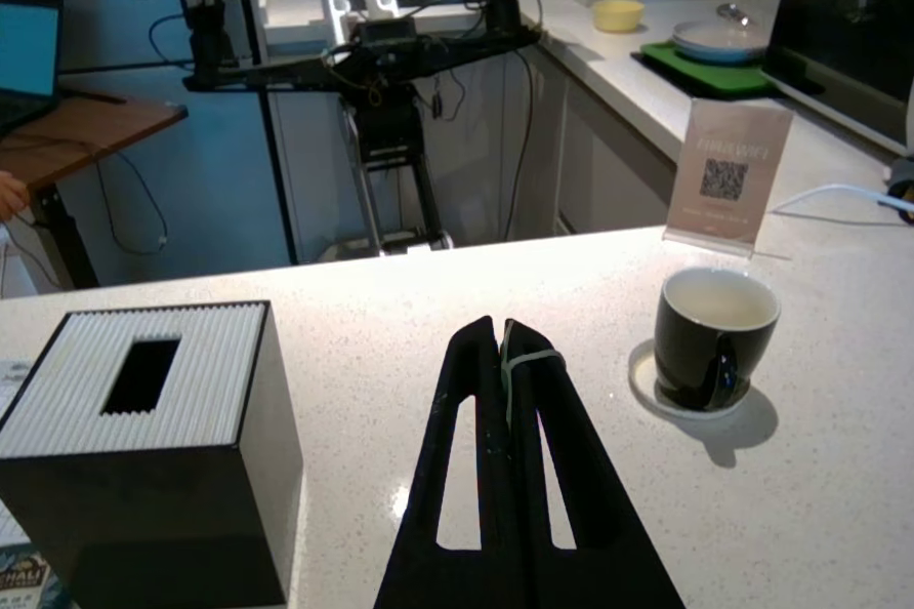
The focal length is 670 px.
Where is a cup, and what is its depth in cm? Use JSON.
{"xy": [715, 336], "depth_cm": 49.7}
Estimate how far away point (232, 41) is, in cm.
149.6
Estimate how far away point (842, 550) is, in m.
0.456
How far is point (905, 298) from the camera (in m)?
0.675
